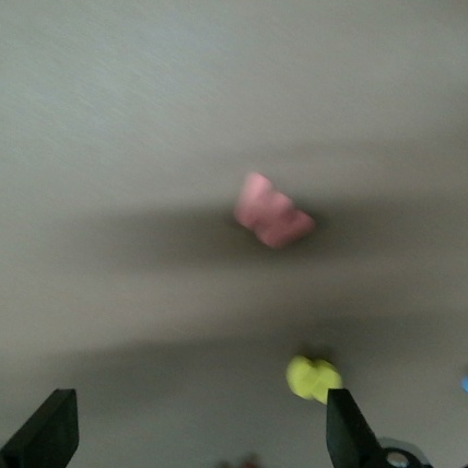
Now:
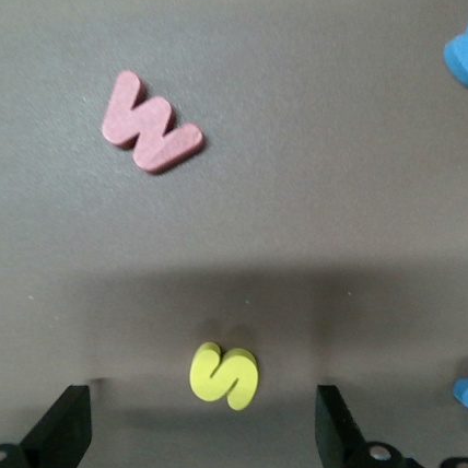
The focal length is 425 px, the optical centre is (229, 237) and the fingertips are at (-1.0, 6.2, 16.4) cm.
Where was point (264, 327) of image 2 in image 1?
[340, 347]
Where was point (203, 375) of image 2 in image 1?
[299, 379]
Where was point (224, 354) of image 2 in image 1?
[312, 364]
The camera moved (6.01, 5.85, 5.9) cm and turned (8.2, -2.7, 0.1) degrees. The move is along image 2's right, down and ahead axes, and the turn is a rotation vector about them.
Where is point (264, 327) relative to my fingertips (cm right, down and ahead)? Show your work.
In image 1: (340, 347)
Lens distortion: small
With the camera's turn undone = (340, 347) rotated by (-8.2, 2.7, -0.1) degrees = (368, 417)
Parallax in x = 368 − 264 = 104 px
Pixels from centre = 368 − 229 = 139 px
Depth = (focal length × move right − pixels from centre × move ahead) ÷ parallax = (425 × 6.01 − 139 × 5.9) ÷ 104 = (2554.25 − 820.1) ÷ 104 = 1734.15 ÷ 104 = 16.7 cm
Right of the camera = (x − centre x) × depth ÷ focal length = (264 − 229) × 16.7 ÷ 425 = 1.4 cm
Down from the camera = (y − centre y) × depth ÷ focal length = (327 − 237) × 16.7 ÷ 425 = 3.5 cm
Offset = (right, down, depth) − fingertips = (1.4, 3.5, 16.7) − (-1.0, 6.2, 16.4) = (2.4, -2.7, 0.3) cm
Between the fingers? no
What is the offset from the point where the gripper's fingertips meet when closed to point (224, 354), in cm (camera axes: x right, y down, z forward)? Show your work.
In image 1: (312, 364)
Lens distortion: small
With the camera's turn undone = (312, 364) rotated by (-8.2, 2.7, -0.1) degrees = (339, 435)
Parallax in x = 339 − 224 = 115 px
Pixels from centre = 339 − 229 = 110 px
Depth = (focal length × move right − pixels from centre × move ahead) ÷ parallax = (425 × 6.01 − 110 × 5.9) ÷ 115 = (2554.25 − 649) ÷ 115 = 1905.25 ÷ 115 = 16.6 cm
Right of the camera = (x − centre x) × depth ÷ focal length = (224 − 229) × 16.6 ÷ 425 = -0.2 cm
Down from the camera = (y − centre y) × depth ÷ focal length = (354 − 237) × 16.6 ÷ 425 = 4.6 cm
Offset = (right, down, depth) − fingertips = (-0.2, 4.6, 16.6) − (-1.0, 6.2, 16.4) = (0.8, -1.6, 0.2) cm
Between the fingers? maybe
